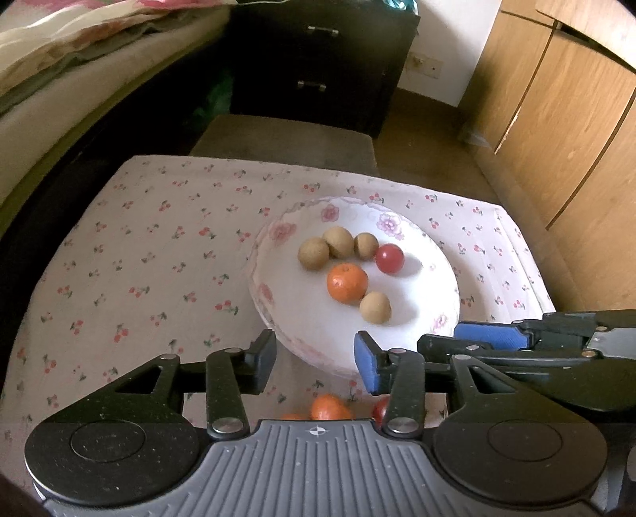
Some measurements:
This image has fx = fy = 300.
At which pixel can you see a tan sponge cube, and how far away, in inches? Not in the image
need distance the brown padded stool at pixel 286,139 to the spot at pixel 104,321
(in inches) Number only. 14.0
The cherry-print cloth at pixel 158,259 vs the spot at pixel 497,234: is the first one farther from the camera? No
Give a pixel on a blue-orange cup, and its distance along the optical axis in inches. Not visible
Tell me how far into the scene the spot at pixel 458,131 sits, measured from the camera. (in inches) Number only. 47.0
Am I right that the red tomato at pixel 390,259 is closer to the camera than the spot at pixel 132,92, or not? Yes
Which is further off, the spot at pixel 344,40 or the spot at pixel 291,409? spot at pixel 344,40
